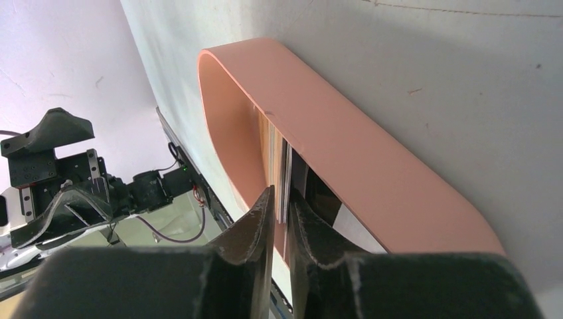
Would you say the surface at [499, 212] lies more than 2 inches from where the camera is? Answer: Yes
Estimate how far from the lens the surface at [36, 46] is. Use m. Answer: ~0.642 meters
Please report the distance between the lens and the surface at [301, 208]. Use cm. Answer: ~11.0 centimeters
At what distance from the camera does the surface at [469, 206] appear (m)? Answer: ~0.098 meters
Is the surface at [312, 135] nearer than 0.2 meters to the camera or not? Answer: Yes
